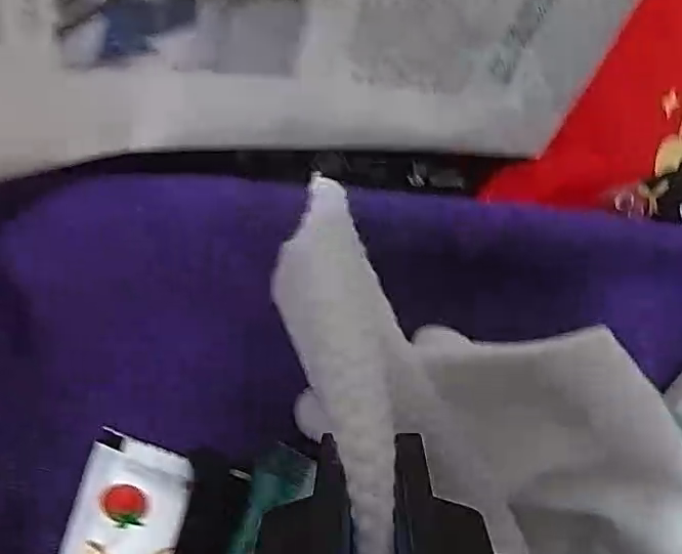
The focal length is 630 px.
Query: Depth to pixel (571, 0), please.
Result: 15.4 centimeters
Query: Give a pixel on the white fuzzy cloth, and its distance along the optical axis in centimetres. Answer "NOT_FOUND" if you can't see it.
Result: (347, 318), 11.9 centimeters
Query: If you measured straight from pixel (590, 0) to pixel (175, 9) with a ruler, what would you get?
Result: 11.1 centimeters
Query: depth from camera for the fruit-print packet
Answer "NOT_FOUND" if you can't see it.
Result: 13.2 centimeters
Query: what depth is the purple fabric bin at (130, 298) at
Answer "NOT_FOUND" if you can't see it.
Result: 15.6 centimeters
